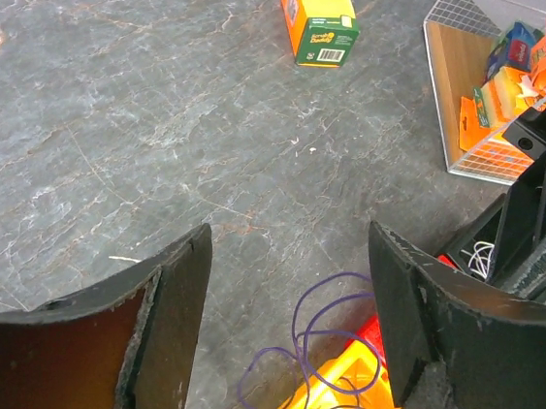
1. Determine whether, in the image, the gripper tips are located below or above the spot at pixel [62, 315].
Above
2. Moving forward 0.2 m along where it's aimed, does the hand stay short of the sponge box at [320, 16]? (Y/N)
Y
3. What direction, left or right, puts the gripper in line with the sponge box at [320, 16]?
Right
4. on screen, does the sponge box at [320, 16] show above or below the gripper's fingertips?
Above
